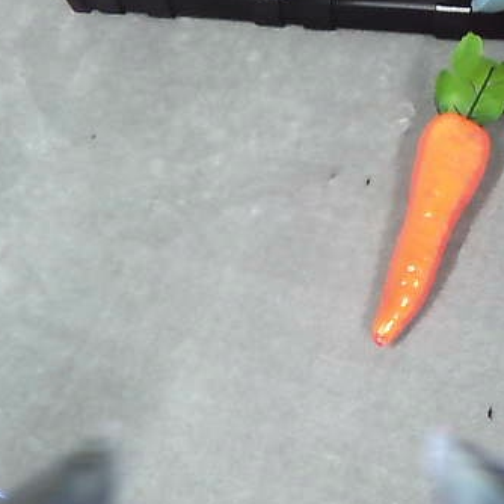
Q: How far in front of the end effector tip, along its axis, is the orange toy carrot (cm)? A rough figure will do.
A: Approx. 29 cm.
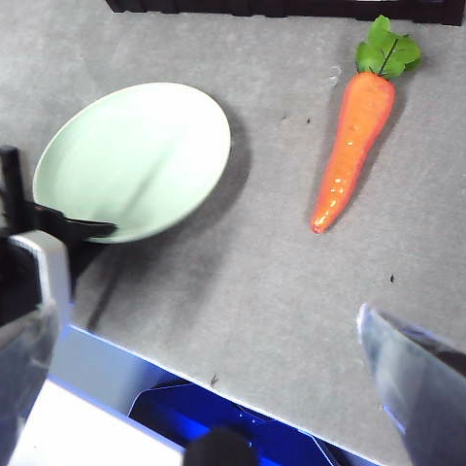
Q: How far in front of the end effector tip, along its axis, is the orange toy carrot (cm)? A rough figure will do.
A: Approx. 27 cm.
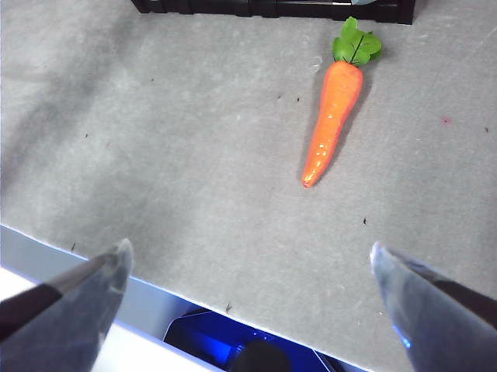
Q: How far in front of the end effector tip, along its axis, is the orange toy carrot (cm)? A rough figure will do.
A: Approx. 28 cm.
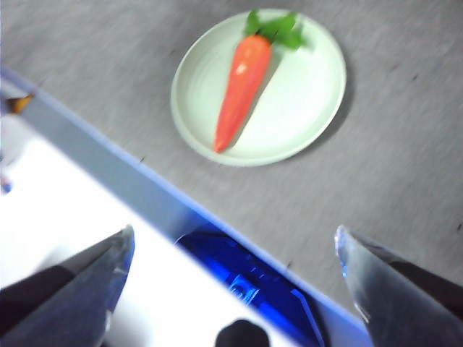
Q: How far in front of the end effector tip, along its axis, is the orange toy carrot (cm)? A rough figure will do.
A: Approx. 27 cm.
